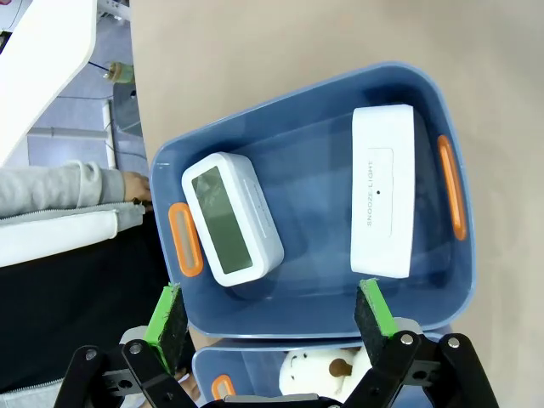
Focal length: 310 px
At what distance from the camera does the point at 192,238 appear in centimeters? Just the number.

33.3

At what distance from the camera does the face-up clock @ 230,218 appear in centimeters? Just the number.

30.4

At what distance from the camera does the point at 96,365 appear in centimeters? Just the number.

7.9

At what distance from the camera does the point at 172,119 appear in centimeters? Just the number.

40.2

